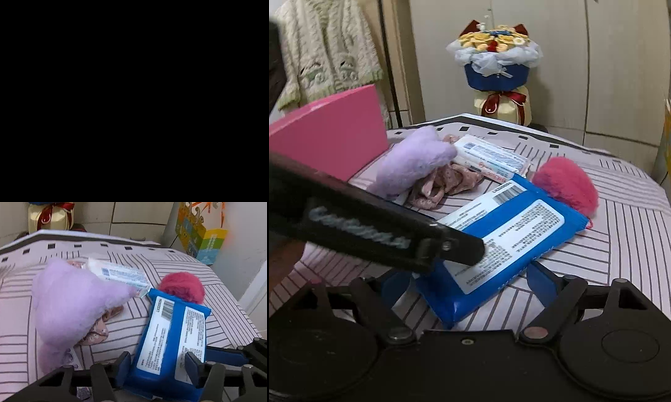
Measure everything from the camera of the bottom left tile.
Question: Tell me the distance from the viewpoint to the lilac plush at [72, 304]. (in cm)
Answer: Depth: 12.2cm.

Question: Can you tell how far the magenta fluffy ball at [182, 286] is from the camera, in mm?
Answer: Estimated at 210mm.

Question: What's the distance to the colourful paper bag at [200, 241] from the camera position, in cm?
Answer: Approximately 57.5cm.

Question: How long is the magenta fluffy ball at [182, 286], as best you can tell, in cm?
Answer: It measures roughly 6.0cm.

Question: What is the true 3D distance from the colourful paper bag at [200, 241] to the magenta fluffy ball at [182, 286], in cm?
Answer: It comes to 45.5cm.

